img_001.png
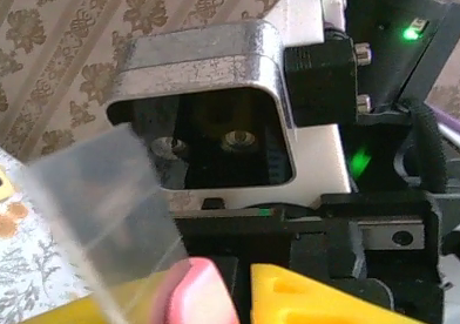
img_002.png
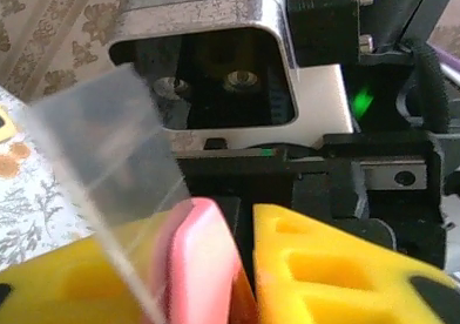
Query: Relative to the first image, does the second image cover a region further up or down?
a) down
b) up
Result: a
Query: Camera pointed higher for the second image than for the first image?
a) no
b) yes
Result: a
